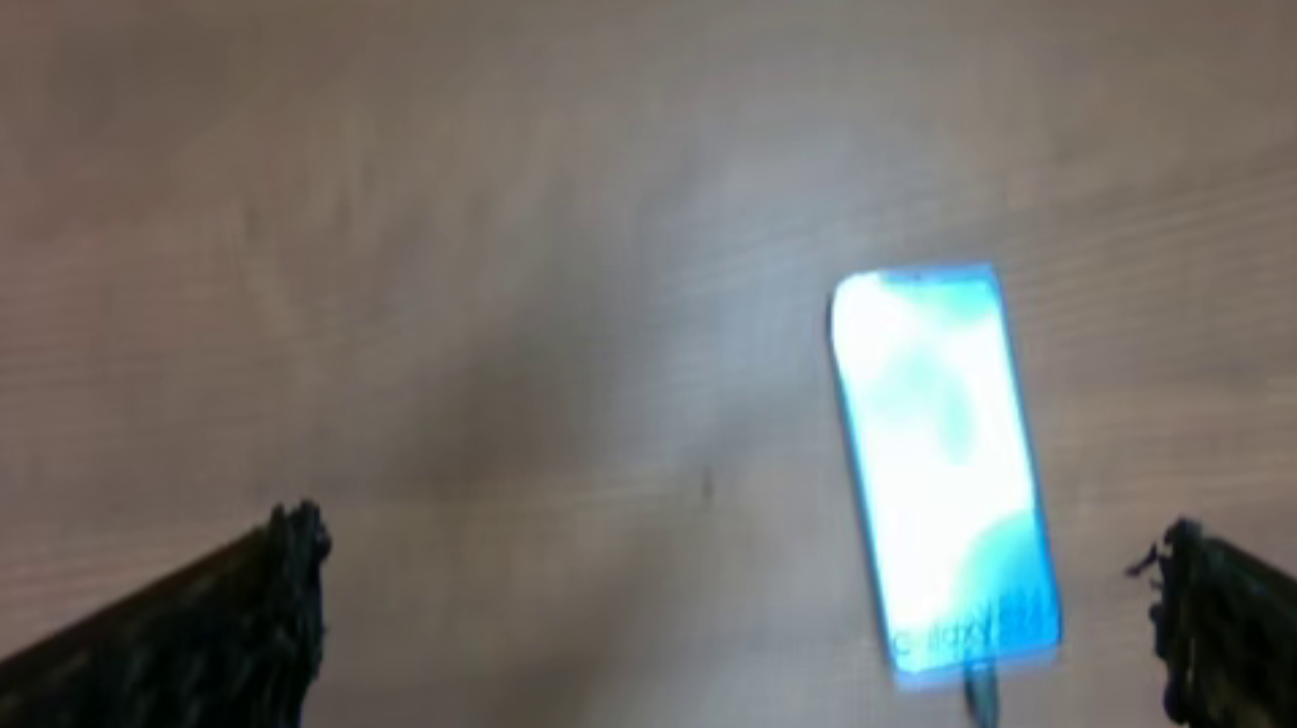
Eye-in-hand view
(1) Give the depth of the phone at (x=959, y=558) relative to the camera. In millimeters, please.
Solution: 364 millimeters
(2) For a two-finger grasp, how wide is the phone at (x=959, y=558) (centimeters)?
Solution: 7 centimeters
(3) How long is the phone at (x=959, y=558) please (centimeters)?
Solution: 16 centimeters
